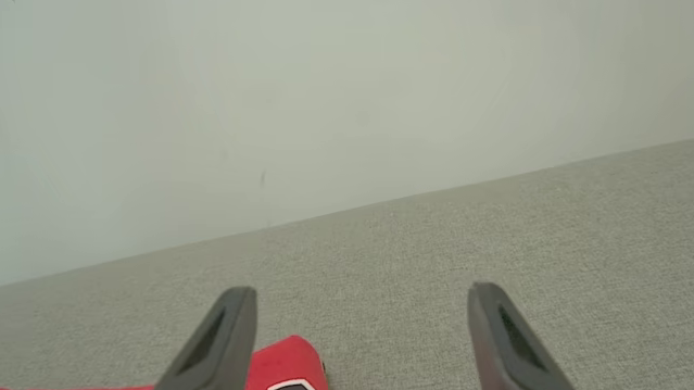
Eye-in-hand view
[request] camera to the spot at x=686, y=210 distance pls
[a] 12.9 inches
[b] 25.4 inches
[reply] a
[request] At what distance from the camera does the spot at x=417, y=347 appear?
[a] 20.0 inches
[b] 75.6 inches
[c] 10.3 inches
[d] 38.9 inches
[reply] c
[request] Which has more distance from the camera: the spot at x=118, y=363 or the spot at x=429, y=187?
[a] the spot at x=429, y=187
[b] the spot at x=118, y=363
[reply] a
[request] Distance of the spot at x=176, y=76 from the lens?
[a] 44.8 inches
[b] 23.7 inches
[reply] b
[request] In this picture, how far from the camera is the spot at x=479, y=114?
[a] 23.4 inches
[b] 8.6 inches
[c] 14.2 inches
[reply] a
